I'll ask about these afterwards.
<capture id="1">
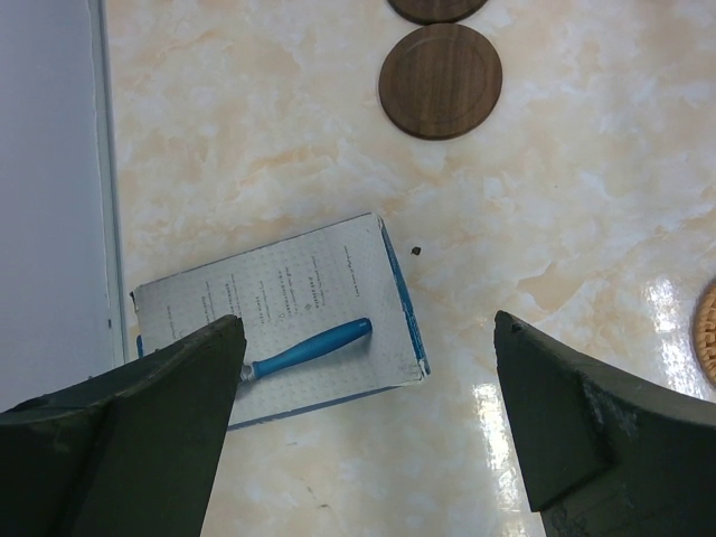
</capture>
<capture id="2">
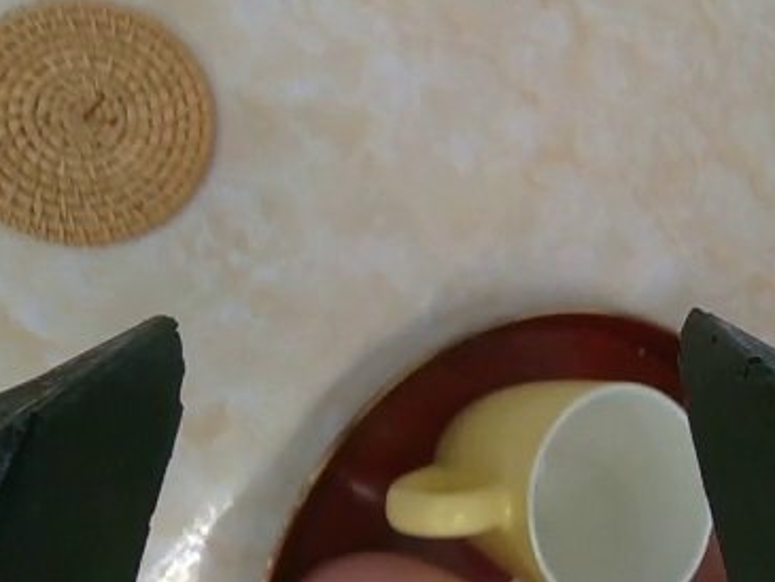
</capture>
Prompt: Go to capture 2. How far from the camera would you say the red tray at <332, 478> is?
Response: 34 cm.

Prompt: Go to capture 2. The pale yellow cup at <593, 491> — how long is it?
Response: 11 cm.

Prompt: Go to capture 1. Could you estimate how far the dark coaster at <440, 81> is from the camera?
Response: 32 cm.

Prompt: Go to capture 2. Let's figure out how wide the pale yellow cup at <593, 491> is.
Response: 7 cm.

